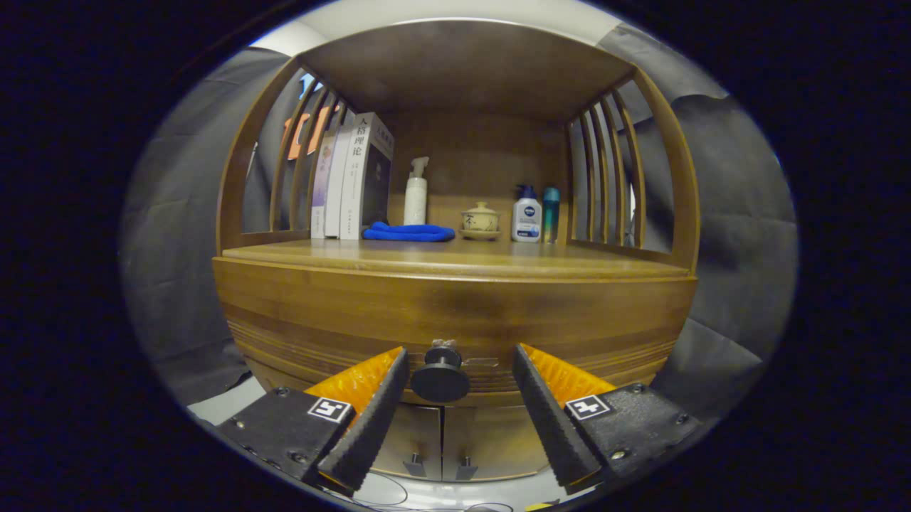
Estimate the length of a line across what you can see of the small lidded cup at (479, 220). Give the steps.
Actual size ≈ 6.9 cm
Opposite edges: (463, 219), (498, 222)
Size in the image = √((498 − 463)² + (222 − 219)²) = 35 px
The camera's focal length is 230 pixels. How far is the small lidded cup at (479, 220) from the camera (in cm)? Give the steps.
Depth = focal length × actual size / size in the image = 230 × 6.9 / 35 = 45.3 cm
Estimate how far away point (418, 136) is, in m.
0.48
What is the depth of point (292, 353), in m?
0.16
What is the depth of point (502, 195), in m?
0.50
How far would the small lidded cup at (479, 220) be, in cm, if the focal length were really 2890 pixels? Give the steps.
Depth = focal length × actual size / size in the image = 2890 × 6.9 / 35 = 569.7 cm
